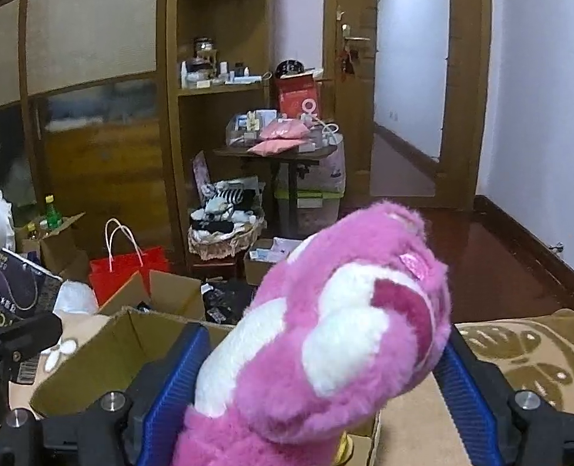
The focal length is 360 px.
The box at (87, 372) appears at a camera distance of 0.267 metres.
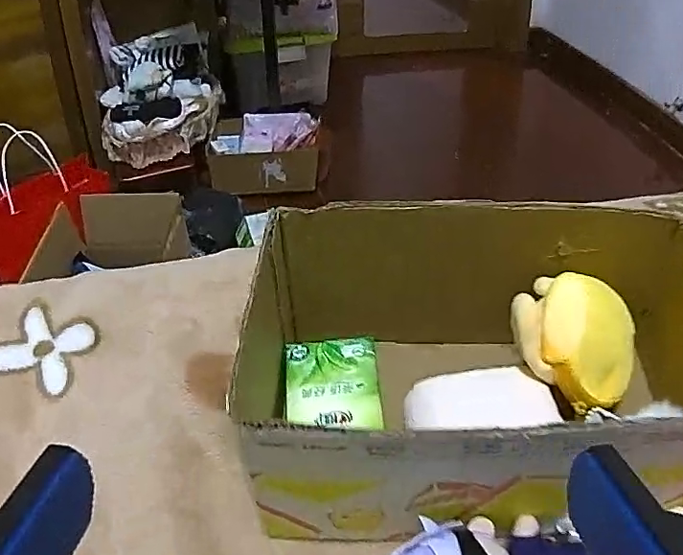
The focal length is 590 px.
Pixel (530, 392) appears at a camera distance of 0.291 metres.
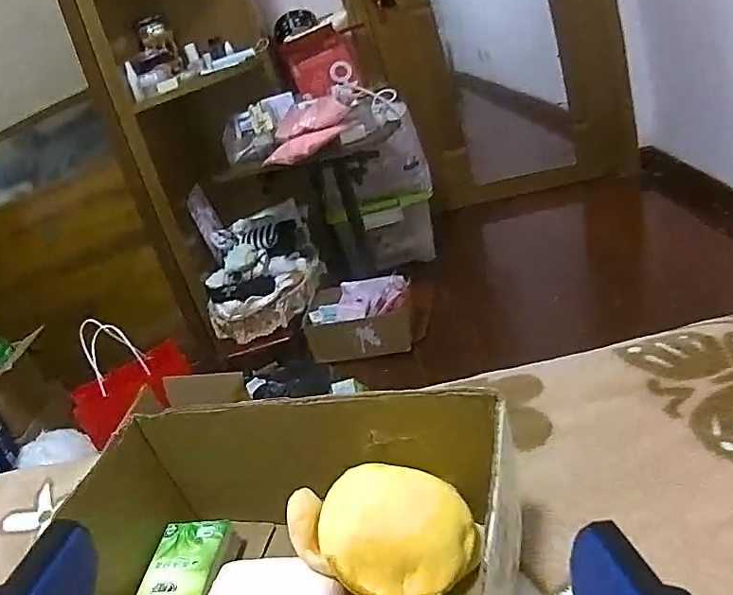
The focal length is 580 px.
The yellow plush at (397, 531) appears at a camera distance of 0.280 metres.
